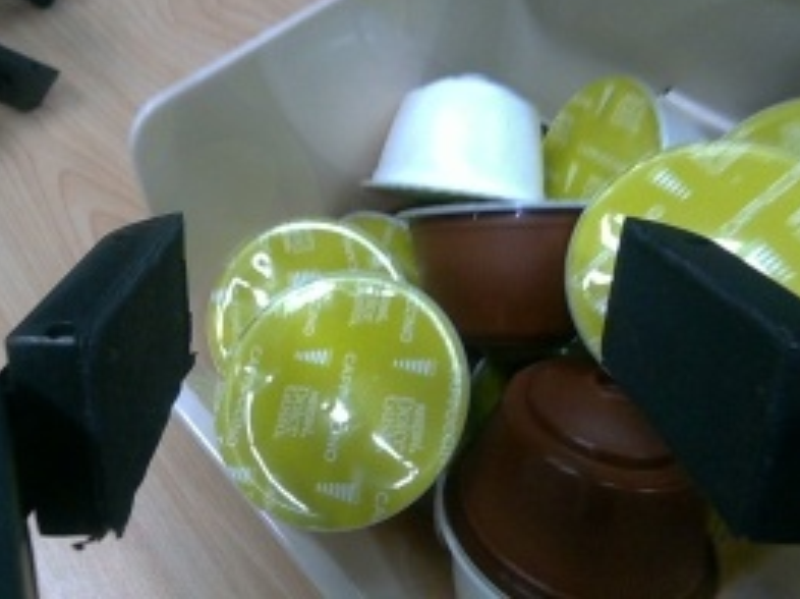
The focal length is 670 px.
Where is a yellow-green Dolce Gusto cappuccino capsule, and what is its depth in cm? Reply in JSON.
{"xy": [343, 395], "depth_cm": 13.2}
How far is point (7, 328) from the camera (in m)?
0.232
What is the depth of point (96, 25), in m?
0.335
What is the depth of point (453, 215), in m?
0.145
